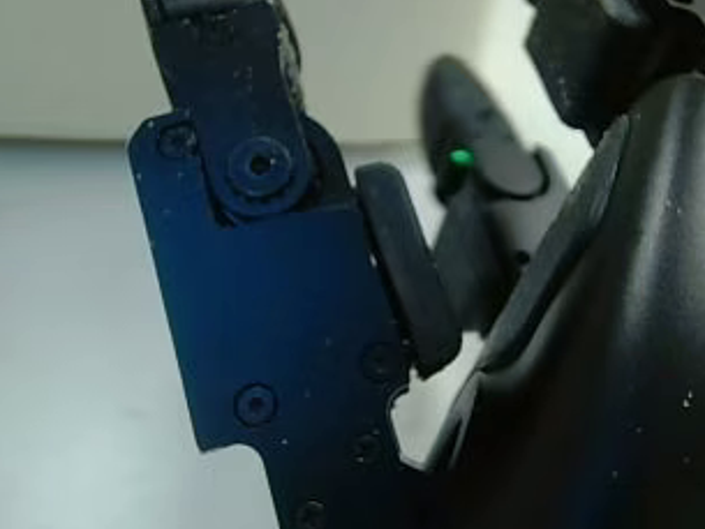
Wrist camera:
Which lies at the greater depth: the spot at (324,481) or the spot at (137,356)?
the spot at (137,356)

What's the depth of the spot at (599,347) in this frame?
5.5 centimetres

What's the distance between the spot at (40,229) and the spot at (320,61)?
10.1 centimetres

Now find how far the spot at (137,356) is from the spot at (324,481).
14.4 centimetres

farther from camera: the spot at (186,474) or the spot at (320,61)?
the spot at (320,61)

